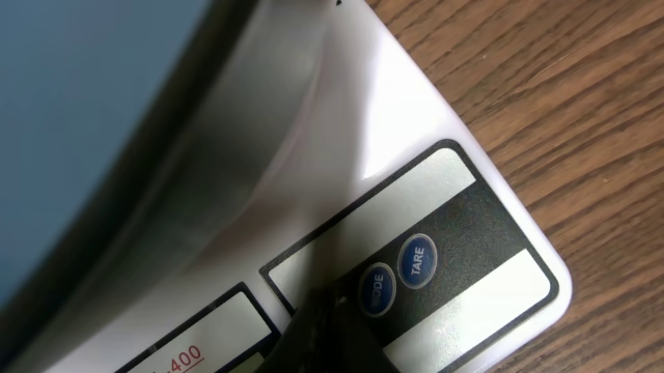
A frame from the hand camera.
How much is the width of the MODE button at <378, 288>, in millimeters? 10 mm.
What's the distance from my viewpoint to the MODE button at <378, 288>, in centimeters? 9.7 cm.
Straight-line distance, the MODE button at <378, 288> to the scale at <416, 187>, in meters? 0.031 m.
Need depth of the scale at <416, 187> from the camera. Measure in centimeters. 9.6 cm.
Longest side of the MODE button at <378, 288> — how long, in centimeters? 1.5 cm.
